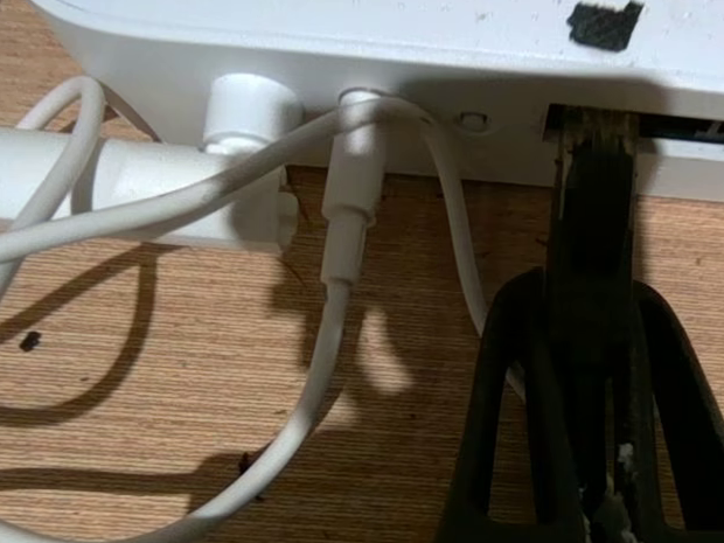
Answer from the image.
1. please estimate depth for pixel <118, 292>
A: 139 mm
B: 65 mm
A
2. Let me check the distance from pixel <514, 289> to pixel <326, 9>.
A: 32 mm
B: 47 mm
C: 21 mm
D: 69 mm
B
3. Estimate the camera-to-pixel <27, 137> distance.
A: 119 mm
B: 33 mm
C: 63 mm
A
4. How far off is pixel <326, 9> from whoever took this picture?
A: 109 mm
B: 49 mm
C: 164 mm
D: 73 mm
A
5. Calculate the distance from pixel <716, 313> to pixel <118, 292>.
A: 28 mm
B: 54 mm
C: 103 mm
C
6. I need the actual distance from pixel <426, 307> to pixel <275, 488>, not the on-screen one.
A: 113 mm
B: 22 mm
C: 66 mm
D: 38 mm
D
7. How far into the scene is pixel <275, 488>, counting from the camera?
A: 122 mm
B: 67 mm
A
